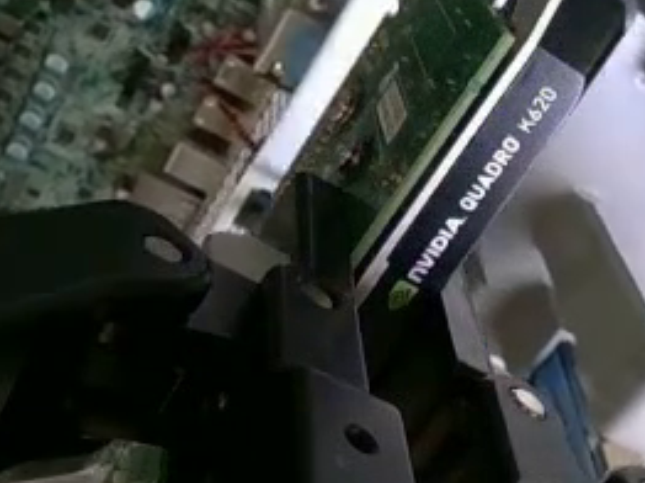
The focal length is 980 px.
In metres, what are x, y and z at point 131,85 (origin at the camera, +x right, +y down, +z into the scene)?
(-0.073, -0.060, 0.378)

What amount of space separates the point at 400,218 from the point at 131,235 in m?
0.04

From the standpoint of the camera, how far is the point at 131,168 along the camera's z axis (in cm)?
39.9

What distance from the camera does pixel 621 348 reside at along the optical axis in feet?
1.09

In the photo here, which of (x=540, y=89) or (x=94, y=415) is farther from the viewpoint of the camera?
(x=540, y=89)

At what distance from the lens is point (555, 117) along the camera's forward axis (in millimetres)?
126

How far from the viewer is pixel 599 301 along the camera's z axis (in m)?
0.37

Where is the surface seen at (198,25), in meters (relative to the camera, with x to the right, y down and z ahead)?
(-0.047, -0.081, 0.370)

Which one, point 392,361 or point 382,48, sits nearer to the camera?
point 392,361

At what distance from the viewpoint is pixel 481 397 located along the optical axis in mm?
118

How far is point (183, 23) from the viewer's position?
37.0 centimetres

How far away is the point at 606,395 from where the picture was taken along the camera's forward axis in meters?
0.33

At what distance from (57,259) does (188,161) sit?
27.4 centimetres

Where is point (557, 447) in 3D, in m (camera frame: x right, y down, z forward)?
(0.028, 0.024, 0.113)

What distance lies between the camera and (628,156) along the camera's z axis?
420 millimetres

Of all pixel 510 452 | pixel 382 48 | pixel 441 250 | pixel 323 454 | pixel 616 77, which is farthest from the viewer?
pixel 616 77

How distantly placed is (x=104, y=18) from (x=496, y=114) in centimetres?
27.4

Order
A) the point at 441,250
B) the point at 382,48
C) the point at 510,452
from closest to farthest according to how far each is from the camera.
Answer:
1. the point at 510,452
2. the point at 441,250
3. the point at 382,48

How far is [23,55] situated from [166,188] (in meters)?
0.07

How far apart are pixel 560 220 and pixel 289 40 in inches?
8.12

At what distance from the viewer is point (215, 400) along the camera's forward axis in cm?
10.8

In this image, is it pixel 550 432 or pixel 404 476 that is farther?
pixel 550 432
